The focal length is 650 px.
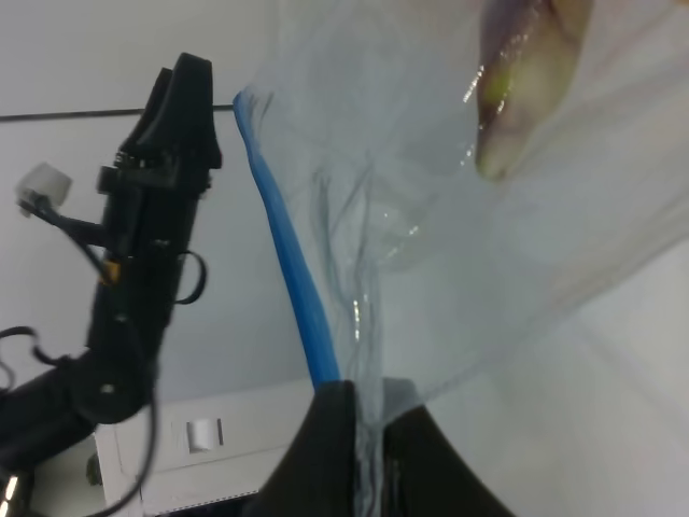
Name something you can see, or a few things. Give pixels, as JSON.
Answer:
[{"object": "blue strip", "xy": [292, 280]}]

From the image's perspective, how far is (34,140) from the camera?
65.0 centimetres
